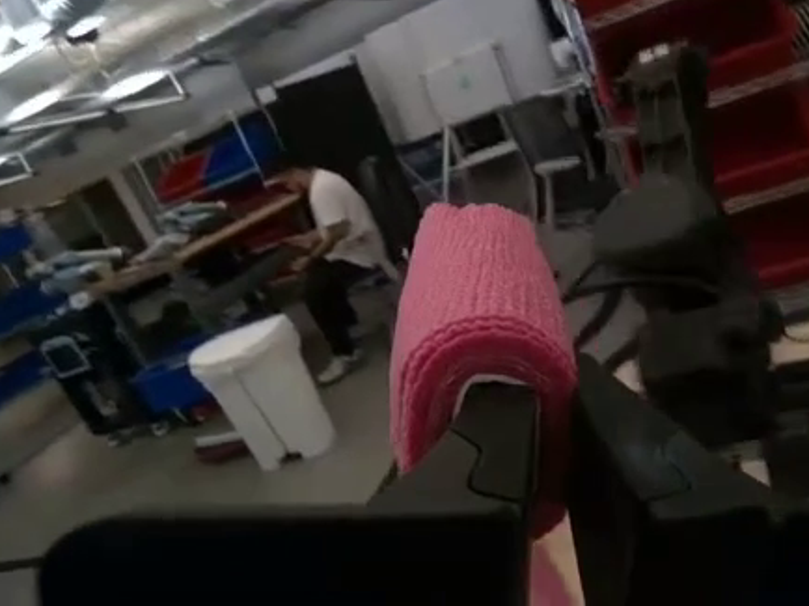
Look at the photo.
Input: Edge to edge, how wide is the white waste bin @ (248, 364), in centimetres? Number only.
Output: 37.7
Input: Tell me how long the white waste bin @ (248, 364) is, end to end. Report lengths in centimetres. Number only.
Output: 59.1
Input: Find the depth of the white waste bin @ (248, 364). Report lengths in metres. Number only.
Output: 2.455
